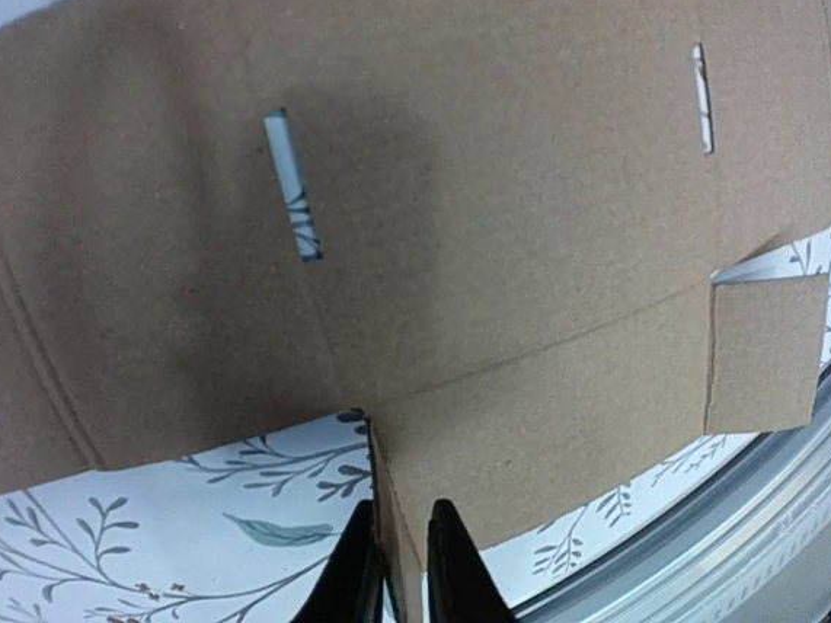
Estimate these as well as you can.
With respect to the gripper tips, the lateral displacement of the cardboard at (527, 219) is 2.6 cm right.
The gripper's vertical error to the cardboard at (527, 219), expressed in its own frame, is 5.2 cm up.
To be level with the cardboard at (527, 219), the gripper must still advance 3.8 cm.
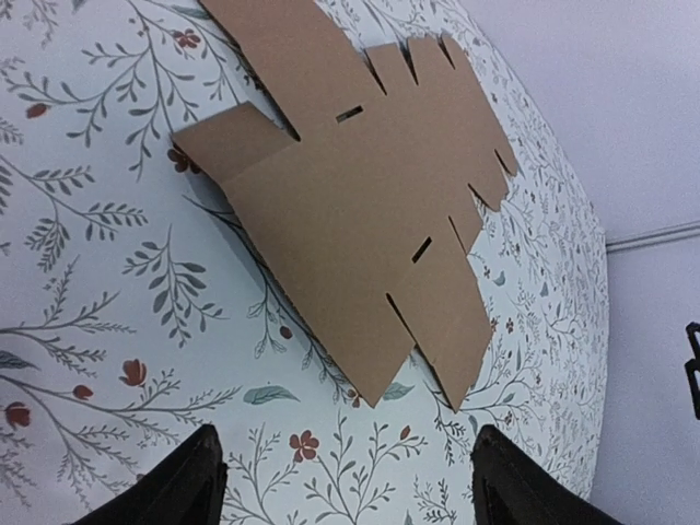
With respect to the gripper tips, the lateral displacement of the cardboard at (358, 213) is 0.6 cm right.
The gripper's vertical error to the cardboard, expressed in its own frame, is 1.7 cm up.
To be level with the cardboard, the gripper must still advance 14.9 cm.
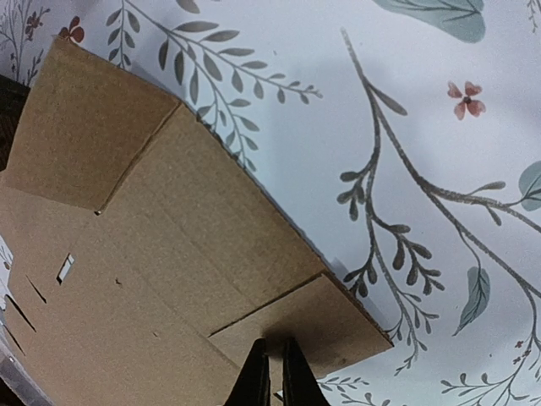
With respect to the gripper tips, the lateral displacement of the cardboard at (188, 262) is 2.9 cm left.
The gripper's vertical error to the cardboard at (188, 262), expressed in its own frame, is 2.9 cm up.
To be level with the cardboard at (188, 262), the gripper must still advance 1.4 cm.
